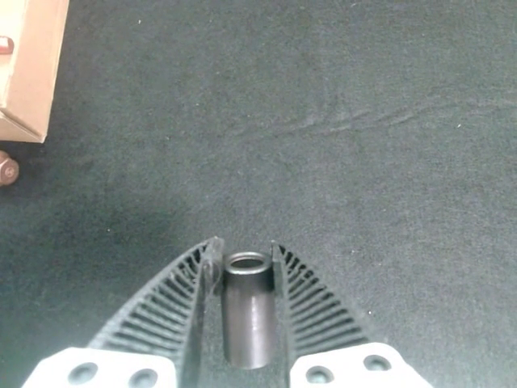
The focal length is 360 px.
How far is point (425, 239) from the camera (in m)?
0.211
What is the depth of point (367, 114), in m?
0.230
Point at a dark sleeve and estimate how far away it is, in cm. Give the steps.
Pixel: (246, 311)
Edge pixels: (248, 252), (248, 369)
Size in the image = 369 − 252 = 117 px
True size ≈ 4.0 cm
Distance = focal length × true size ÷ size in the image = 360 × 4.0 ÷ 117 = 12.3 cm
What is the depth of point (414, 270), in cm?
20.6
